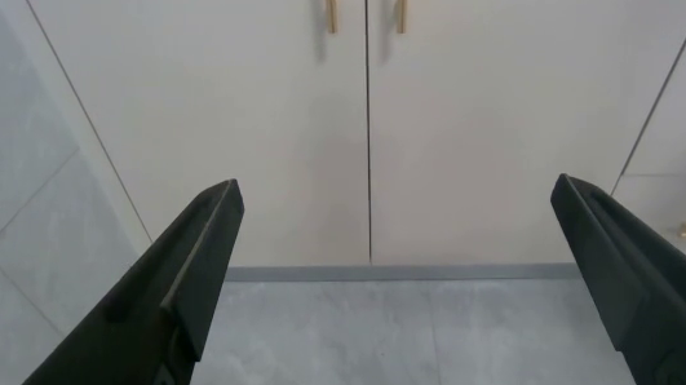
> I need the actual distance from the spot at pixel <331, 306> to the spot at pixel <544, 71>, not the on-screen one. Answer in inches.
About 23.8 in apart.
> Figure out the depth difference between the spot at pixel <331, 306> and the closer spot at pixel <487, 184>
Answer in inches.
7.9 in.
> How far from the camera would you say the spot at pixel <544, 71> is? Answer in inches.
Estimated at 21.9 in.
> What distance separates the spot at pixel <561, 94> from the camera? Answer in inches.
Around 22.6 in.
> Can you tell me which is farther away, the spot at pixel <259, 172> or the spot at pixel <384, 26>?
I'd go with the spot at pixel <259, 172>.
